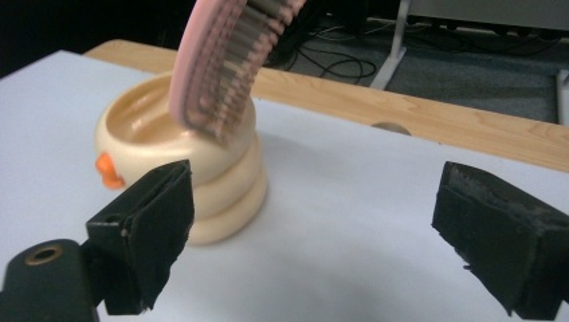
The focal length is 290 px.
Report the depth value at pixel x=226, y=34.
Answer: 4.8 in
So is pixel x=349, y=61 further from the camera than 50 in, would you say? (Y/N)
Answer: Y
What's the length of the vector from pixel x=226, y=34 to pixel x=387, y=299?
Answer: 7.1 in
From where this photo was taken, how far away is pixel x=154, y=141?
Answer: 8.0 in
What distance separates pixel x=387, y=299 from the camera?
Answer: 7.3 in
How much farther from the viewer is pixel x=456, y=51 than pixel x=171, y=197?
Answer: 59.4 in
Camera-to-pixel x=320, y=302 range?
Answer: 7.4 in
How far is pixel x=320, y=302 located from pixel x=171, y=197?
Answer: 5.8 in
